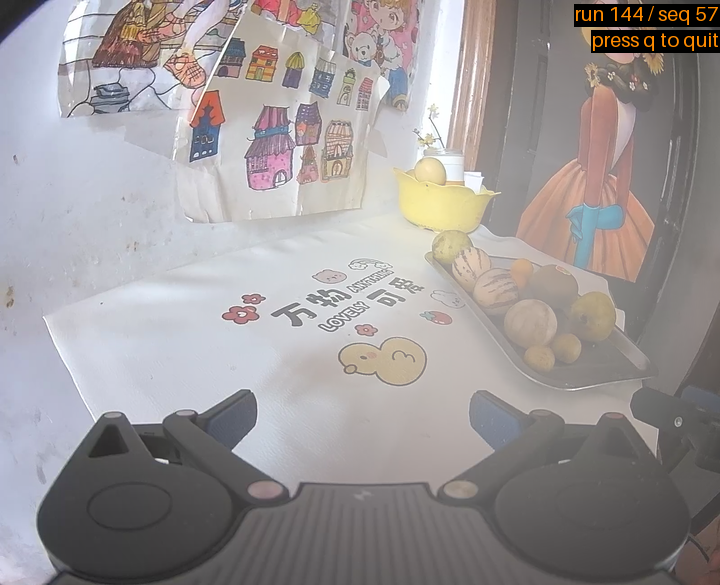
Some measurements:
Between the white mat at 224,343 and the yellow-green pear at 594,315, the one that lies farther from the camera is the yellow-green pear.
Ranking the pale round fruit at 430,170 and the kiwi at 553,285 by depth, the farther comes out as the pale round fruit.
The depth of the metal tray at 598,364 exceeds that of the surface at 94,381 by 10.2 cm.
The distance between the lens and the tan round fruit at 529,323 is 26.0 cm.
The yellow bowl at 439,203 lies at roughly 55.9 cm from the camera.
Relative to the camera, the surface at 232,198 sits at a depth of 35.4 cm.
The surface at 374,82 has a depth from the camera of 47.7 cm.
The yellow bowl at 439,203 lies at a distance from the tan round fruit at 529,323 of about 36.1 cm.
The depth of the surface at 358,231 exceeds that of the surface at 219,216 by 20.6 cm.
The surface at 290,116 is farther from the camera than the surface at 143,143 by 13.4 cm.
